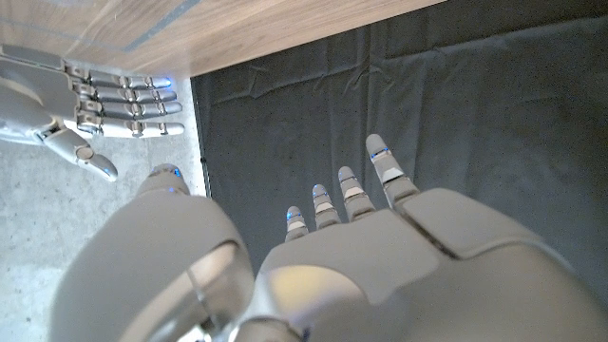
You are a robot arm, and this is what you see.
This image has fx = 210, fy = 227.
[request] Give me the range from the camera to the spot at 159,63.
[reply] 0.693 meters
[request] distance camera the spot at 162,63
[reply] 0.694 meters
[request] i need the depth for the spot at 117,142
[reply] 0.764 meters
[request] From this vantage point, how far off is the spot at 453,189?
[reply] 0.398 meters
[request] What's the camera depth reading for the spot at 253,133?
[reply] 0.735 meters
[request] Is the spot at 412,52 nearer the camera than the spot at 47,280 is?
[reply] yes
[request] Give the 3D distance separating the spot at 453,189 and the spot at 159,63.
[reply] 0.885 meters
